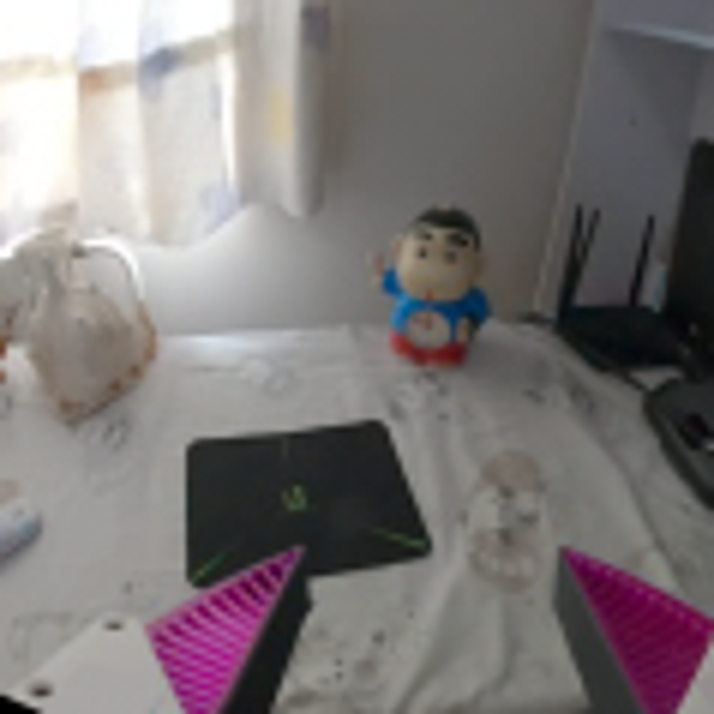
Q: At which pixel can you see a black box, and how far away, in inches?
A: x=627, y=327, 32.0 inches
Q: Find a white desk and give the pixel.
A: x=39, y=591
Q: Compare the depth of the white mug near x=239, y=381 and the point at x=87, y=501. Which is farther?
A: Not in frame.
Q: Give the depth of the point at x=543, y=525 relative to the camera. Give it in inches.
A: 21.0 inches.
